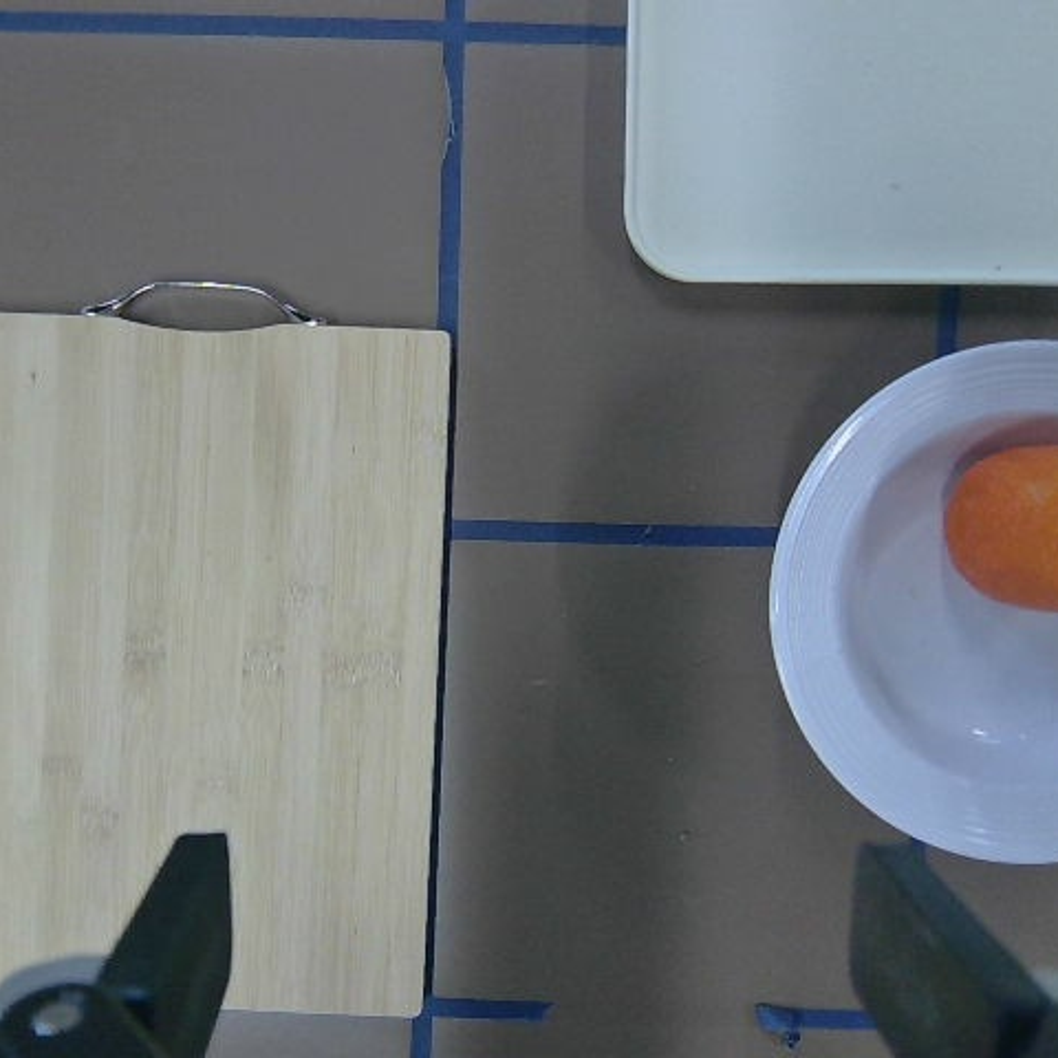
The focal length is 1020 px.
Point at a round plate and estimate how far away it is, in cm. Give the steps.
Location: (959, 710)
Edge pixels: (946, 358), (946, 849)
Apparent size = 849 - 358 = 491 px
Actual size: about 23.2 cm
Depth = focal length * actual size / apparent size = 1020 * 23.2 / 491 = 48.2 cm
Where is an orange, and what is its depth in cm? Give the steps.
Location: (1032, 523)
Edge pixels: (1033, 446), (1033, 607)
Apparent size = 607 - 446 = 161 px
Actual size: about 7.2 cm
Depth = focal length * actual size / apparent size = 1020 * 7.2 / 161 = 45.6 cm
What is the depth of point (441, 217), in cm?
49.8
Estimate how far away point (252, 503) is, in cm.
49.5
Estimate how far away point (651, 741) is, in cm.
50.7
